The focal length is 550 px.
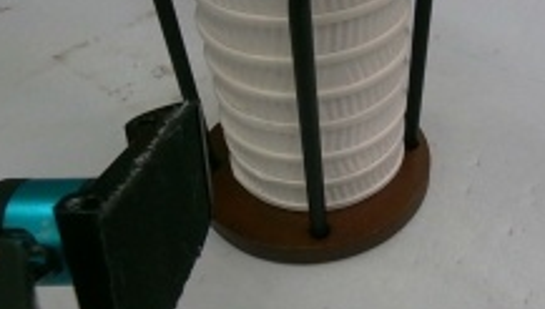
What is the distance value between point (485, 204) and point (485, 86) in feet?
0.292

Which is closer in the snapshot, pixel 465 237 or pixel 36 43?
pixel 465 237

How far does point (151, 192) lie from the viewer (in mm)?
89

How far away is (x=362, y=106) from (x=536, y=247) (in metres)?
0.093

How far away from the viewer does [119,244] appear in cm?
7.7

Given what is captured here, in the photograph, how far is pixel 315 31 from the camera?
16.9cm

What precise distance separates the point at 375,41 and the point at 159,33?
223mm

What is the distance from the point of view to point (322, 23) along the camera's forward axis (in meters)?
0.166

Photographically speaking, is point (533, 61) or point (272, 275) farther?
point (533, 61)

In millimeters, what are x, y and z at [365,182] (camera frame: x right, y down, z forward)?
(38, 11, 217)

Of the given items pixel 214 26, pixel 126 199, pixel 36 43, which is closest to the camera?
pixel 126 199

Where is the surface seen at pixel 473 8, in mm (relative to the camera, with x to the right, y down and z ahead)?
(135, -98, 353)

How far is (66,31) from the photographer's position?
0.385 metres

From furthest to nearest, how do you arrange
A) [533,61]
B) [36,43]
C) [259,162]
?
[36,43] → [533,61] → [259,162]

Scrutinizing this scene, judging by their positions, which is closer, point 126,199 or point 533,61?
point 126,199

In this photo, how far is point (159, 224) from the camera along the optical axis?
90 millimetres

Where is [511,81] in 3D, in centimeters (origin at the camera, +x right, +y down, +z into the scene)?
(13.3, -4.1, 28.9)

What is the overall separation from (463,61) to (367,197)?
133 mm

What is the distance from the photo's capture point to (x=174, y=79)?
1.076 feet

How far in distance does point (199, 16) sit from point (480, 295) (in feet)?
0.471

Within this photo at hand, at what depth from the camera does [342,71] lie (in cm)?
18.0

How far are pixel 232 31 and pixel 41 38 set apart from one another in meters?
0.245

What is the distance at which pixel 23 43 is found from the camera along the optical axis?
1.243 feet
